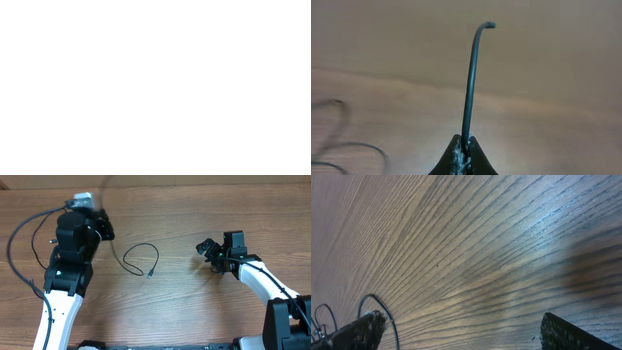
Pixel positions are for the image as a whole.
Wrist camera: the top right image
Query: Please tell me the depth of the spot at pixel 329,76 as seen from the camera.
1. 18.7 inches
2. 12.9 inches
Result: 1
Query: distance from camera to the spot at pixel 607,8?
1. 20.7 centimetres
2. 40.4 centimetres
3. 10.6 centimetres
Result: 2
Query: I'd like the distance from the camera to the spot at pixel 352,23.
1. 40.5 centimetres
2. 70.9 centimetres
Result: 1
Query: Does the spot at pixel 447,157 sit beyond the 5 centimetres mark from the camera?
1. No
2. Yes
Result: 2
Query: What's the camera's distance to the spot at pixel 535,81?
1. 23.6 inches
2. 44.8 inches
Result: 1
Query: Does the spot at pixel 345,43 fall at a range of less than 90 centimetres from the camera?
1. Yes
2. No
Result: 1
